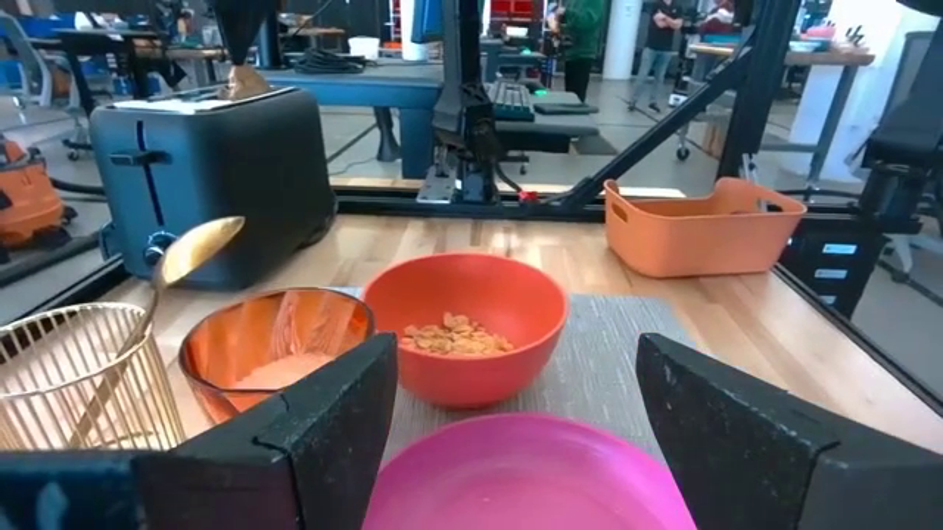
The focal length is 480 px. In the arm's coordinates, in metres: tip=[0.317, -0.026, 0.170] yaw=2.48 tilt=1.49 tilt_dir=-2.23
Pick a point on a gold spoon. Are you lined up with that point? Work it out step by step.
Gold spoon: pixel (199, 251)
Where the gripper would land if it went straight down: below the picture
Gap right in the picture ≈ -0.137 m
Gap up in the picture ≈ 0.109 m
Picture right, in the arm's axes = (cos(yaw), sin(yaw)) = (cos(2.48), sin(2.48)) = (-0.789, 0.614)
Picture up, in the arm's axes = (-sin(yaw), cos(yaw)) = (-0.614, -0.789)
Move = gap right * picture right + gap up * picture up = -0.137 * (-0.789, 0.614) + 0.109 * (-0.614, -0.789) = (0.041, -0.170) m
Target = tip + move = (0.317, -0.026) + (0.041, -0.170) = (0.358, -0.196) m
Distance to move = sqrt(0.041^2 + (-0.170)^2) = 0.175 m
Lined up (within 0.02 m)? 0.175 >= 0.02, so no
